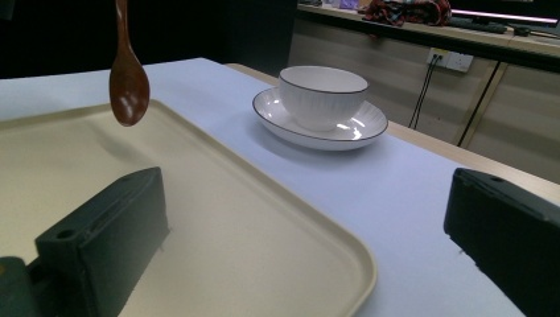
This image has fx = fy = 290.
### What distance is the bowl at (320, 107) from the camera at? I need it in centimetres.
That's 33 cm.

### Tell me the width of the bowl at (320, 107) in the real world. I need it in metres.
I'd say 0.10 m.

